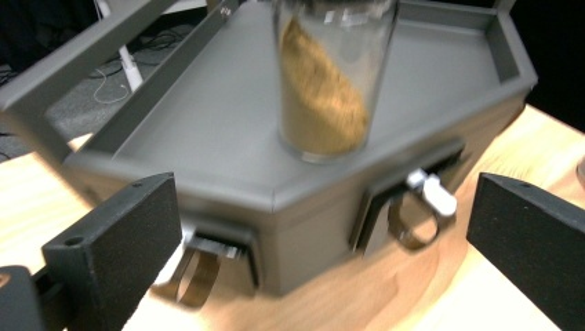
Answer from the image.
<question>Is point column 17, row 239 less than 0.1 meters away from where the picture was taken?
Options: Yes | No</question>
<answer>No</answer>
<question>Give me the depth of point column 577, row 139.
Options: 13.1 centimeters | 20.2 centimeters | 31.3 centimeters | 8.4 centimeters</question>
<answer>31.3 centimeters</answer>
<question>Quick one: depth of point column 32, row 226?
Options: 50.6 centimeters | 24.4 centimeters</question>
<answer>24.4 centimeters</answer>
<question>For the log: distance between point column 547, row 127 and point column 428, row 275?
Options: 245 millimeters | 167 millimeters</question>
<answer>245 millimeters</answer>
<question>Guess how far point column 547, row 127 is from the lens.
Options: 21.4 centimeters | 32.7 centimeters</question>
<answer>32.7 centimeters</answer>
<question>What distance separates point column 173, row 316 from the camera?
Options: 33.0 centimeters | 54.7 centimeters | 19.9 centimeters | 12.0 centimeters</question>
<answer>19.9 centimeters</answer>
